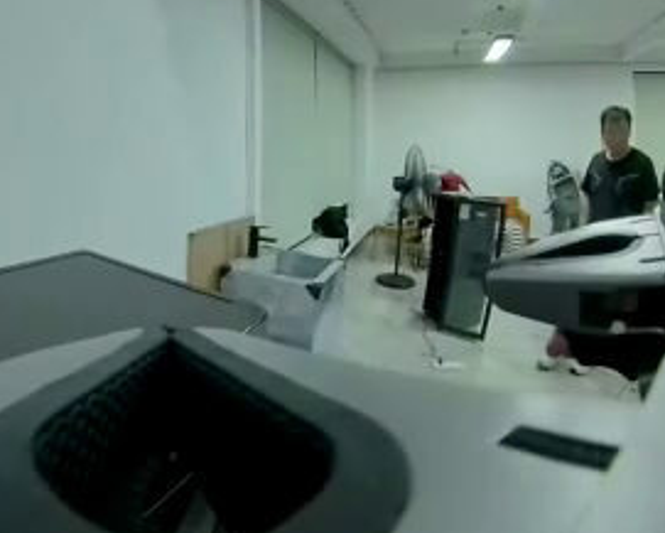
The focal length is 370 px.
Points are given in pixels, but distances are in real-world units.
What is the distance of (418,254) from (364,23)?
10.132 ft

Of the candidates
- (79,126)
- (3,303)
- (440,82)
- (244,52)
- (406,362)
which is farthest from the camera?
(440,82)

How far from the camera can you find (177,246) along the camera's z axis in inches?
61.93

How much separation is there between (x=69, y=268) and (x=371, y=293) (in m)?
3.616

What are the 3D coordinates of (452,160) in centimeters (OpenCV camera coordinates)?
(193.3, -153.2, 605.0)

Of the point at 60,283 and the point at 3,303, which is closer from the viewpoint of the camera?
the point at 3,303

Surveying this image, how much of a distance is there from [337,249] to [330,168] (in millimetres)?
968

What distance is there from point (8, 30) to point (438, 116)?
6180 millimetres

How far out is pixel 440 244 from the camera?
3368mm

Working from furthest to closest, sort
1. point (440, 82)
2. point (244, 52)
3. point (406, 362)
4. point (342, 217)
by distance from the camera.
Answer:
point (440, 82)
point (342, 217)
point (406, 362)
point (244, 52)

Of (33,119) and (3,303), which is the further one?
(33,119)

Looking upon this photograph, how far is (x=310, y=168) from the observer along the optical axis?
3820mm

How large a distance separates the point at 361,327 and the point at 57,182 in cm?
277.5

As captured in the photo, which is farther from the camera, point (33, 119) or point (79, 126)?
point (79, 126)

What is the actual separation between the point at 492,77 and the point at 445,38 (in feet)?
3.478

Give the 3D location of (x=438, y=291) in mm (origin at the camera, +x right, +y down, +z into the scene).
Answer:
(880, 217, 3433)

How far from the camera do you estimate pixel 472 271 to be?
3.170 meters

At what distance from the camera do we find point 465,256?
3.169m

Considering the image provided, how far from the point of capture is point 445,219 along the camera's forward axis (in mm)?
3257

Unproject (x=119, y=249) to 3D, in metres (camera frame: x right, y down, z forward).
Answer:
(-0.749, -0.028, 1.212)

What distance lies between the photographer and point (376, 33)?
4.808 meters

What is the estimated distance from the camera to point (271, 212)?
3002 millimetres

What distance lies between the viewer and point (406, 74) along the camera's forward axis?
590.1 centimetres
